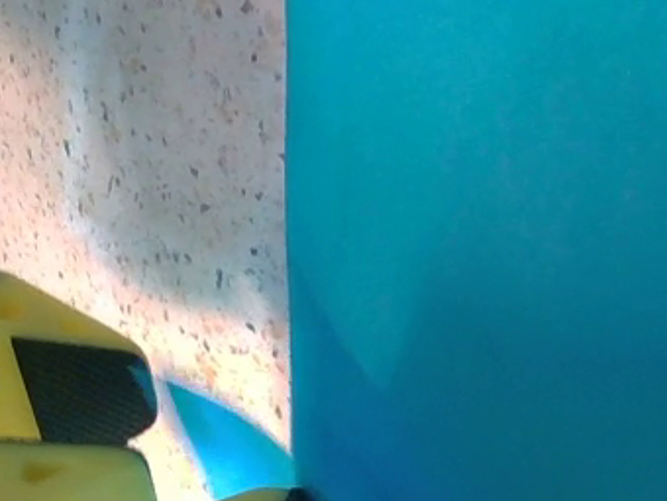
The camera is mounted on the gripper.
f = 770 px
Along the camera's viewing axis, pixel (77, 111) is 0.194 m out.
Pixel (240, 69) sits 0.137 m from the camera.
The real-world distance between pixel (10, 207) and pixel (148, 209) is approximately 0.093 m.
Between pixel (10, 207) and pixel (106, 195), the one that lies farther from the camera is pixel (10, 207).
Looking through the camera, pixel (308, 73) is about 0.111 m away.
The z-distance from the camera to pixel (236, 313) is 0.155 m.
